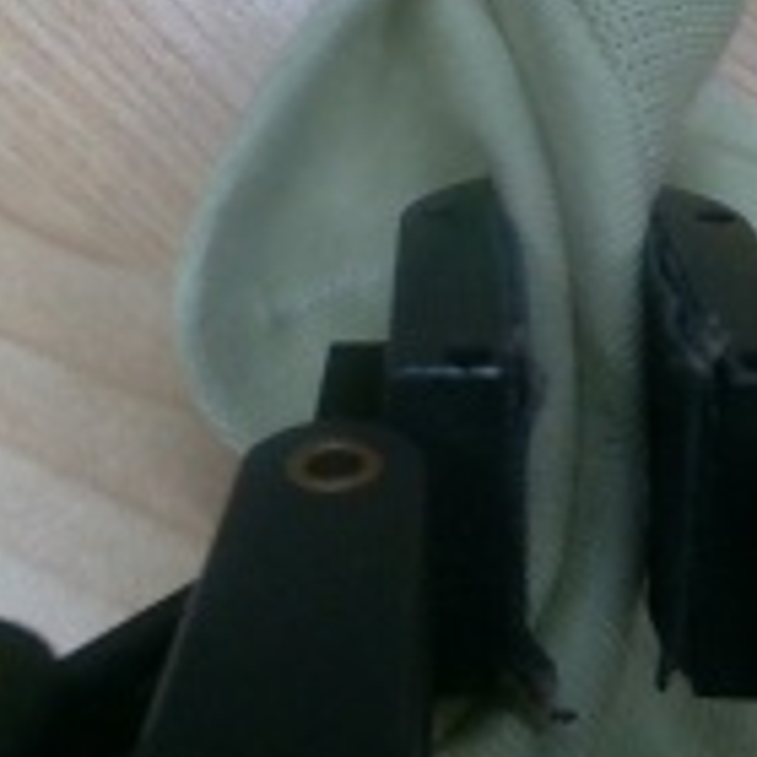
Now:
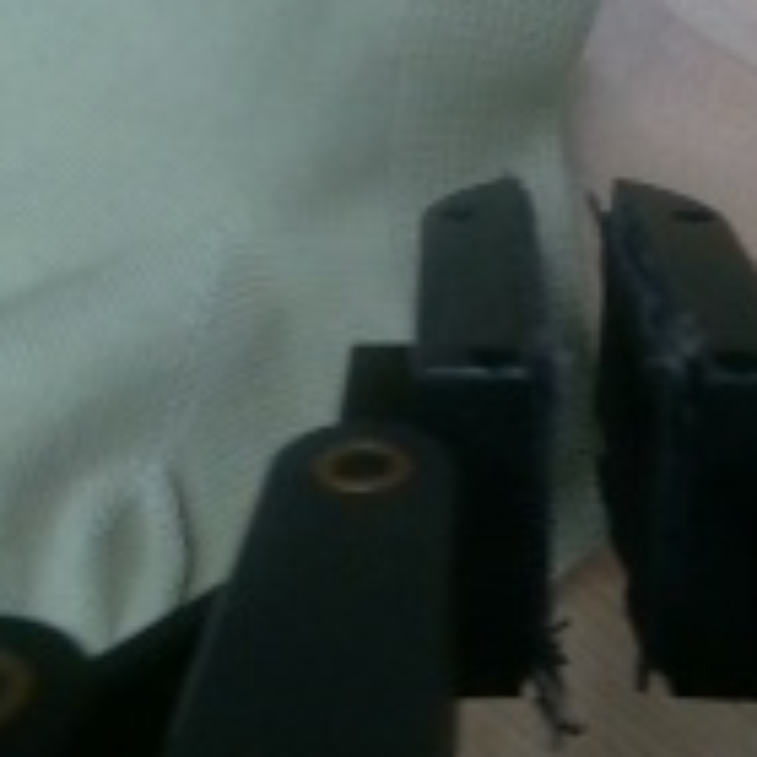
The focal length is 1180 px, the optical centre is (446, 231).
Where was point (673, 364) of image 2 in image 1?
on the gripper
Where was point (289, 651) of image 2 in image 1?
on the gripper
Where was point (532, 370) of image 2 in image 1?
on the gripper
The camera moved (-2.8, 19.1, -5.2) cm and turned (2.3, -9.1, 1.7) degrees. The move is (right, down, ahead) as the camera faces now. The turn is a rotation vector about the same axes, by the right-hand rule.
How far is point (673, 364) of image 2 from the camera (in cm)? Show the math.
Same point in image 1: it moves with the camera, so can't triangulate
Depth ~ 7.7 cm
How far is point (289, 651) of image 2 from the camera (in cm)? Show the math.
Same point in image 1: it moves with the camera, so can't triangulate
Depth ~ 5.6 cm
